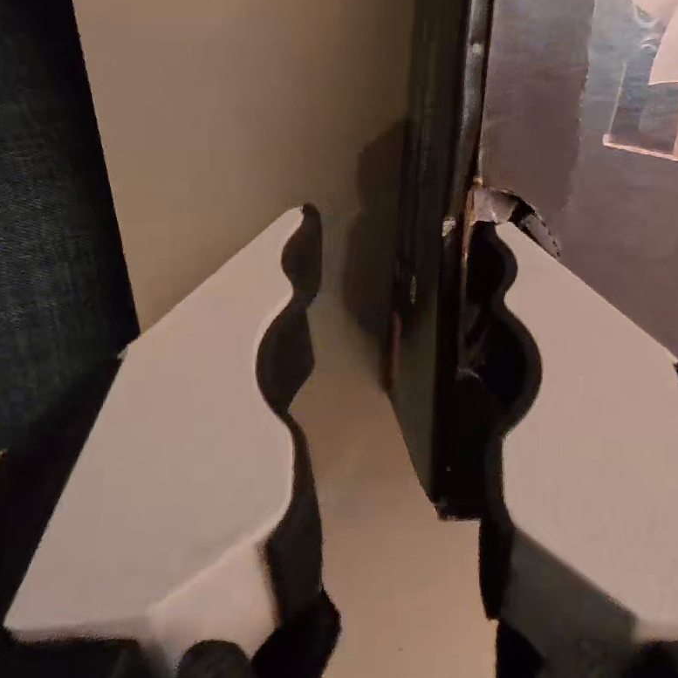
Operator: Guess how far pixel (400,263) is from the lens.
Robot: About 18.5 cm.
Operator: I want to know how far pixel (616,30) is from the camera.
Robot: About 11.7 cm.
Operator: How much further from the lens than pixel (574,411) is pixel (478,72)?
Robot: About 3.4 cm.
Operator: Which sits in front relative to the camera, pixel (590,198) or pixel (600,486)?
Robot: Pixel (600,486).
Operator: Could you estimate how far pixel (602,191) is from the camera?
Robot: About 12.6 cm.
